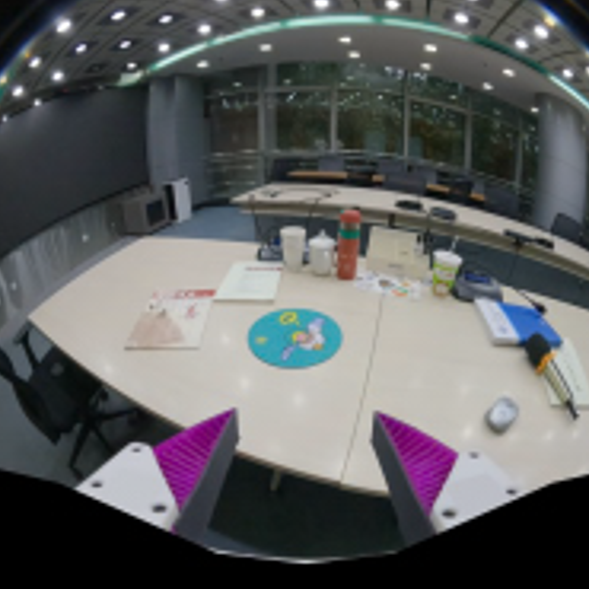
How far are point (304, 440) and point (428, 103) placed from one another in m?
5.715

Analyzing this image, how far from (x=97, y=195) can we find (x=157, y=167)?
1343 mm

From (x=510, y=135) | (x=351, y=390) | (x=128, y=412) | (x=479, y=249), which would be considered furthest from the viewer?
(x=510, y=135)

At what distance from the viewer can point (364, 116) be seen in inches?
168.99

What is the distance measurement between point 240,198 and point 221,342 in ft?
6.054

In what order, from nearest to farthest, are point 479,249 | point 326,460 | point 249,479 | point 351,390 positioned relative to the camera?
point 326,460 < point 351,390 < point 249,479 < point 479,249

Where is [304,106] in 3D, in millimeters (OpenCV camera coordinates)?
(139, -3587, 4409)

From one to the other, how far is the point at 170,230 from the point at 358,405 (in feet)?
13.805

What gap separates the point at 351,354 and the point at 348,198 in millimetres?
1747

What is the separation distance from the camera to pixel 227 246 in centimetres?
118.3

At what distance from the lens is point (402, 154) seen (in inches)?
176.74

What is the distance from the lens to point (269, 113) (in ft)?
14.689

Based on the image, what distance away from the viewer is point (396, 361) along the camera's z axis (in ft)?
1.864

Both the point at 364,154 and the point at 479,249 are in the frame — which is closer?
the point at 479,249

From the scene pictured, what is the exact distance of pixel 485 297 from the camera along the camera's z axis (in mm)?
755

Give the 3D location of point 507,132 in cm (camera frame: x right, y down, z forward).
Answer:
(416.2, -336.3, 346.8)

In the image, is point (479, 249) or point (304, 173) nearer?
point (479, 249)

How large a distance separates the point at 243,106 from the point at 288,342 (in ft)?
17.868

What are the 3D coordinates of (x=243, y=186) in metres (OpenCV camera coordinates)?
(-1.036, -2.193, 5.278)

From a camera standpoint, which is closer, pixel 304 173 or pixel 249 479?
pixel 249 479

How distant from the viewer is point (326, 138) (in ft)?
15.319

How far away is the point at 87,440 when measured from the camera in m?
1.042

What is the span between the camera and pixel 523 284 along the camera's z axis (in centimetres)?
219.1
